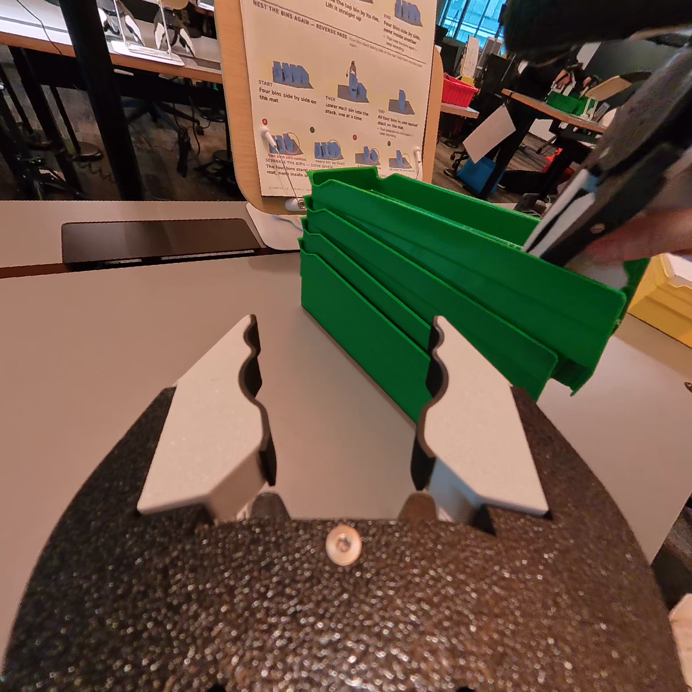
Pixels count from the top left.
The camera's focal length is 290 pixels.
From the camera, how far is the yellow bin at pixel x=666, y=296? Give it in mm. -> The camera is 624 millimetres from the yellow bin at pixel x=666, y=296.
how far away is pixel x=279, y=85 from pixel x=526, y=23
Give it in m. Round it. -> ~0.32 metres
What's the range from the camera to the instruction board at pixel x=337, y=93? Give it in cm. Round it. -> 39 centimetres or so.
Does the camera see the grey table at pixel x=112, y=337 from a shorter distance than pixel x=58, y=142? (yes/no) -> yes
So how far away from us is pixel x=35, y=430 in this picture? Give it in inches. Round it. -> Pixel x=35, y=430 sits about 10 inches away.
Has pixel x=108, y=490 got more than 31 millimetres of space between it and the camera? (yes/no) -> yes
